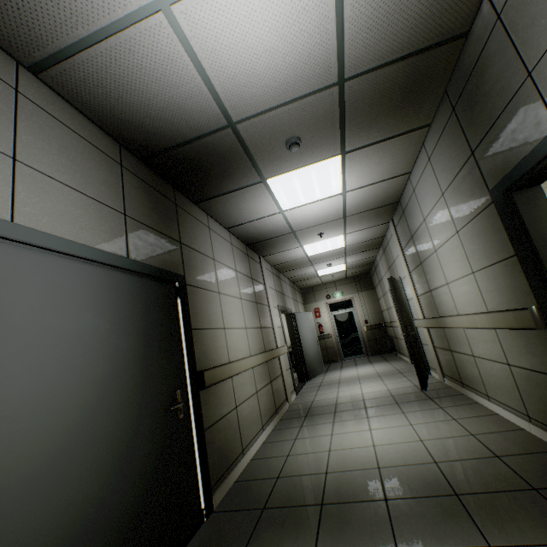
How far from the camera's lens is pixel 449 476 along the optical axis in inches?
87.8

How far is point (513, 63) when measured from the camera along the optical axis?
70.6 inches

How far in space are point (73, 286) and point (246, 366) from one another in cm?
267

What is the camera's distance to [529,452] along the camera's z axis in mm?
2334

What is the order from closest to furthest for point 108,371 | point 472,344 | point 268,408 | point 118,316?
point 108,371 → point 118,316 → point 472,344 → point 268,408

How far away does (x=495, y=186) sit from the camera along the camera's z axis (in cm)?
223

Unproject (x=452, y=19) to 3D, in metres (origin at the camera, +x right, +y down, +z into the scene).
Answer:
(1.29, -1.84, 1.97)

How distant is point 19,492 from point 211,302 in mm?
2356

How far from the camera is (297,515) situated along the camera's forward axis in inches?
83.9

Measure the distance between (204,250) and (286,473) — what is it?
2.72 meters

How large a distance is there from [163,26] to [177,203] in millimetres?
1774

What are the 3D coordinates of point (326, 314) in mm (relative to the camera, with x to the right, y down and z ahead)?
(2286, 1774, 11703)

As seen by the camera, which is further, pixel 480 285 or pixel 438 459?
pixel 480 285

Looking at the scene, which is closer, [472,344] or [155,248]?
[155,248]

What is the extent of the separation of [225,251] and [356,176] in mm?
2246

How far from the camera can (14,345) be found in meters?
1.32

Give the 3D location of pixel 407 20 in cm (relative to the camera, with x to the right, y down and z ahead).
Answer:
(94, -178, 192)

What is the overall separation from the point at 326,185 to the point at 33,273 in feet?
11.1

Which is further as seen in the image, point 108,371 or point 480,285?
point 480,285

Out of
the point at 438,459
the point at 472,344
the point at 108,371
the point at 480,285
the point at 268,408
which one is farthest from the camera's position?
the point at 268,408

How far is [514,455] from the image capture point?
92.1 inches

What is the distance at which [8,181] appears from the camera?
149 centimetres

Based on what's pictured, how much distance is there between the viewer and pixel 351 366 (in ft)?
30.7
